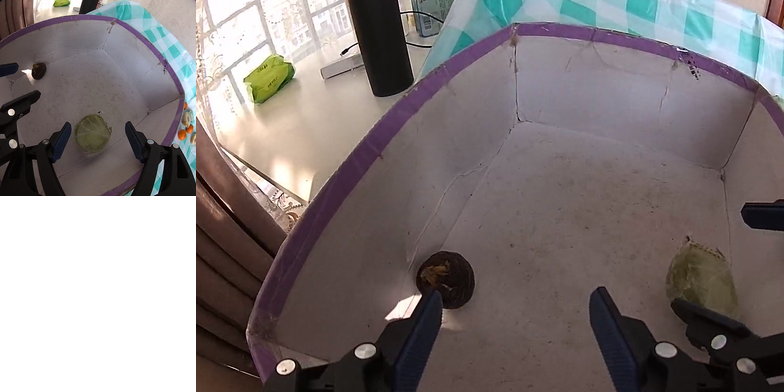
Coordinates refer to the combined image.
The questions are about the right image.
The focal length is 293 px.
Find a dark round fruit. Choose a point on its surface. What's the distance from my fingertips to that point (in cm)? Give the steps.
Where the fingertips would meet: pixel (516, 297), depth ≈ 13.1 cm
Dark round fruit: pixel (446, 274), depth ≈ 18.8 cm
Ahead = object depth - fingertip depth = 18.8 - 13.1 = 5.7 cm
Right of the fingertips ≈ -4.7 cm
Down from the fingertips ≈ 0.0 cm
Total distance = √(ahead² + right² + down²) = √(5.7² + (-4.7)² + 0.0²) = 7.4 cm
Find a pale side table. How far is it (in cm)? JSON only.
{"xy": [295, 118], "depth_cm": 35.6}
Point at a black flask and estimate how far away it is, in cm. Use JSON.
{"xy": [378, 23], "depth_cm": 27.3}
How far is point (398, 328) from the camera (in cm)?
8.6
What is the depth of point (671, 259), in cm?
20.8
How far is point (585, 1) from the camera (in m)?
0.356
